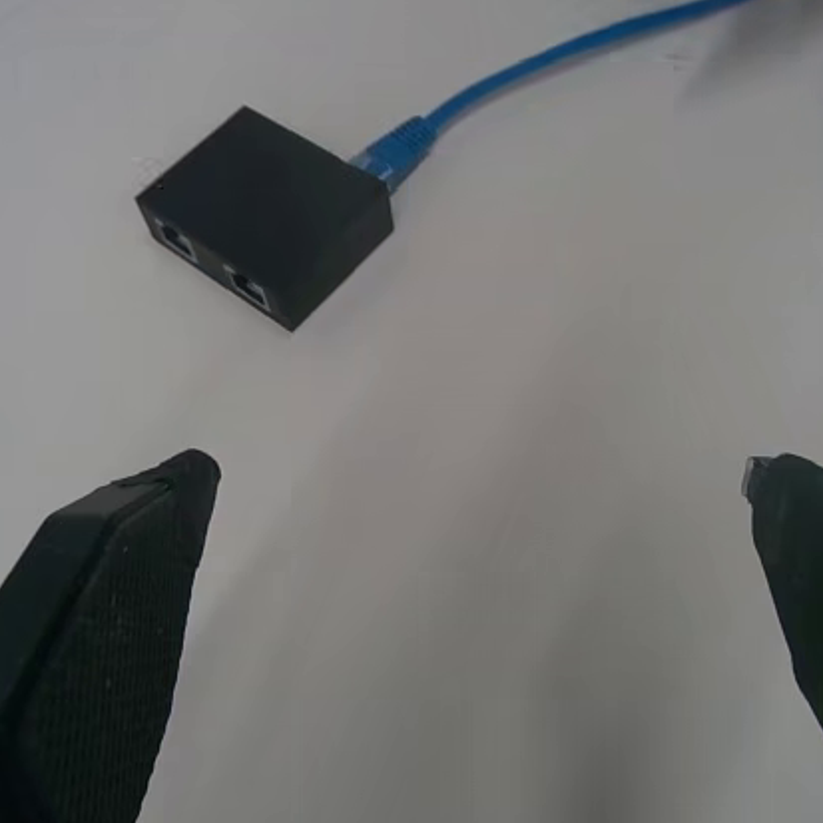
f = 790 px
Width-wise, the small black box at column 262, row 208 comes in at 6 cm.
